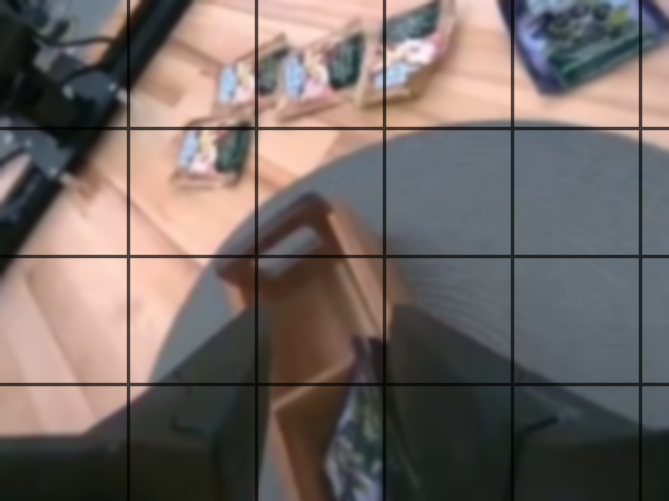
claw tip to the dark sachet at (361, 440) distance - 11.4 cm
